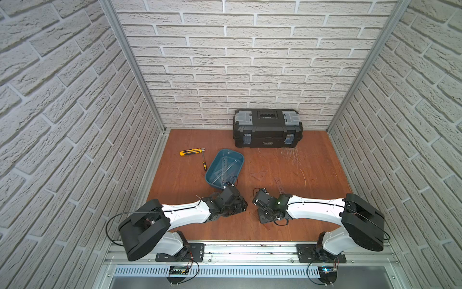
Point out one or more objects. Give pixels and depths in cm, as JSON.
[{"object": "long clear straight ruler", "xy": [233, 162], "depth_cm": 105.1}, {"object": "yellow utility knife", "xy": [187, 152], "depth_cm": 108.9}, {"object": "small yellow-handled screwdriver", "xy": [204, 162], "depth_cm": 105.0}, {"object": "black plastic toolbox", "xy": [254, 128], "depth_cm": 100.1}]
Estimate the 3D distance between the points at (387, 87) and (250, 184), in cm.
79.4
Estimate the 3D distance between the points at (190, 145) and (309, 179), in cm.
76.0
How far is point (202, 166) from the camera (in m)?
1.032
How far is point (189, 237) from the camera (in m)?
0.830
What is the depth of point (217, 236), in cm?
80.6
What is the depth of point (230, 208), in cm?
72.9
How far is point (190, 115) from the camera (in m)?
1.185
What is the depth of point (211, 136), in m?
1.198
